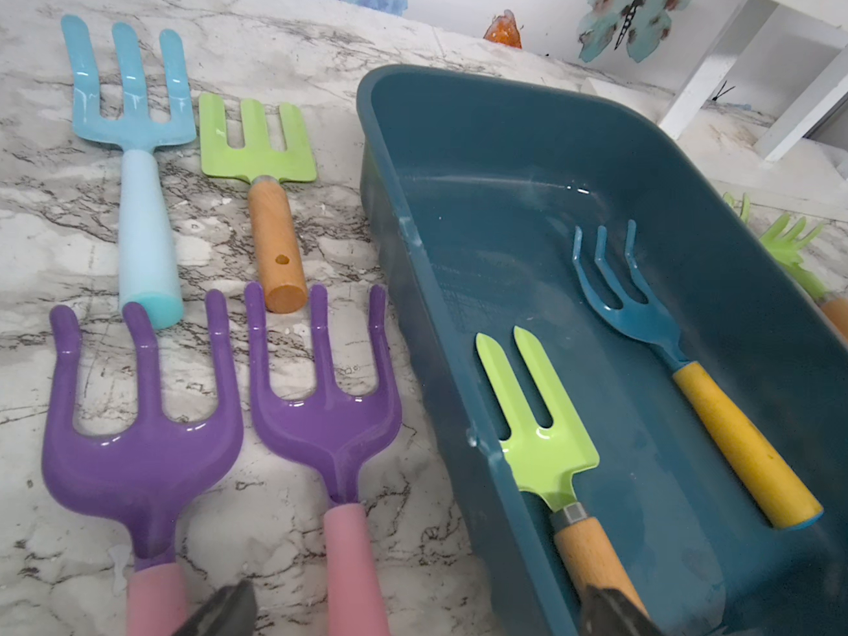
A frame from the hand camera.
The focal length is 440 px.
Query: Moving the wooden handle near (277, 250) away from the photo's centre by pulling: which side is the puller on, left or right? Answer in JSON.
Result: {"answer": "left"}
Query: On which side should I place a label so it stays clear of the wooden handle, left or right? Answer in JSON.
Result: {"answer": "right"}
